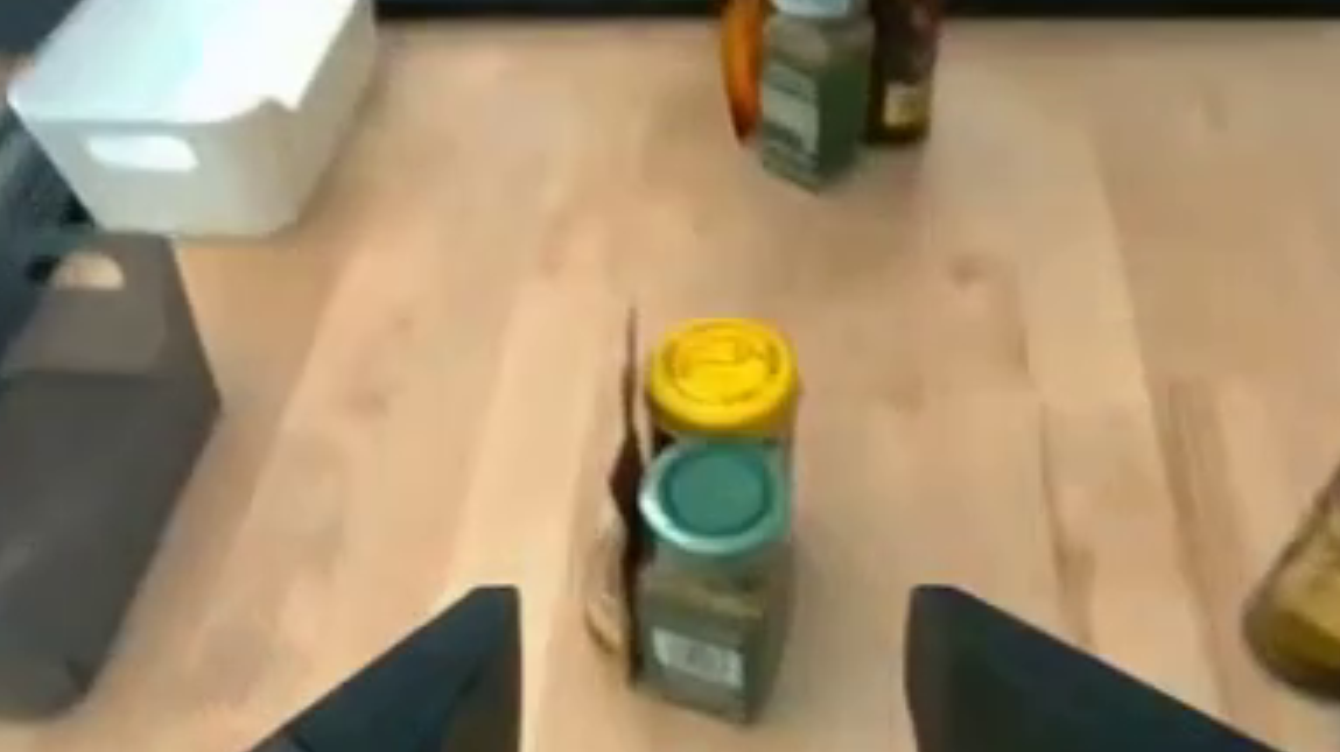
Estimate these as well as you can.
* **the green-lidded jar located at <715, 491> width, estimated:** 4.7 cm
